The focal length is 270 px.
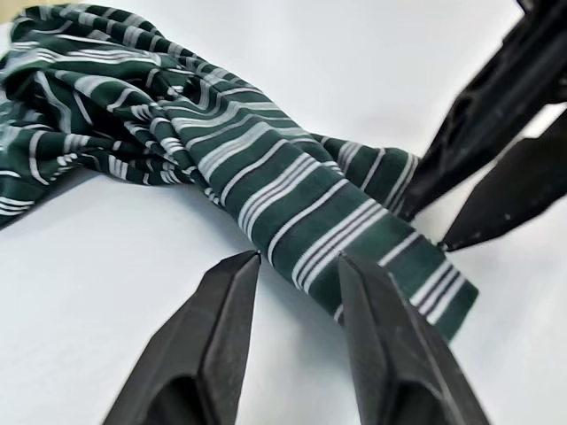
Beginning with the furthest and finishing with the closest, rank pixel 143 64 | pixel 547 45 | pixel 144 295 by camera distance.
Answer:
pixel 143 64, pixel 144 295, pixel 547 45

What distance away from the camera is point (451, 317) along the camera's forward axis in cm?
10.3

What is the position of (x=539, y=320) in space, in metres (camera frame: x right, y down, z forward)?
(0.117, 0.042, 0.123)

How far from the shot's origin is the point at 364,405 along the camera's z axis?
0.213 ft

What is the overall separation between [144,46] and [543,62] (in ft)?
0.83

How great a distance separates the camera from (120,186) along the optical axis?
0.554 feet

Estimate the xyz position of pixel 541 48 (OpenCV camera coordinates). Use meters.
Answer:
(0.077, -0.056, 0.079)

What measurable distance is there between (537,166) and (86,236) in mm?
207

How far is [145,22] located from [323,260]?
0.25 metres

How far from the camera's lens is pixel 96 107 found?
16.1 cm

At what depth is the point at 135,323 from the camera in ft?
0.40

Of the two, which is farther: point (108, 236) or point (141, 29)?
point (141, 29)

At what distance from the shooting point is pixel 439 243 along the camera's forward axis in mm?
110

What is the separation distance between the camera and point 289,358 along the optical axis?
113mm

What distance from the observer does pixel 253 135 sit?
142 mm

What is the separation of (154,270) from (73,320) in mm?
39

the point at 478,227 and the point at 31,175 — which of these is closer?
the point at 478,227

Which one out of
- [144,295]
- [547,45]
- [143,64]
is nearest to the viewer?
[547,45]

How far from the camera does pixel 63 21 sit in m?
0.21

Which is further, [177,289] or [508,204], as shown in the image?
[177,289]

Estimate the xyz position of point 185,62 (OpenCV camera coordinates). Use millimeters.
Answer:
(-77, -127, 202)

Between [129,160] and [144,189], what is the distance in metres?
0.02

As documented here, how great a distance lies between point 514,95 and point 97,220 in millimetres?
198
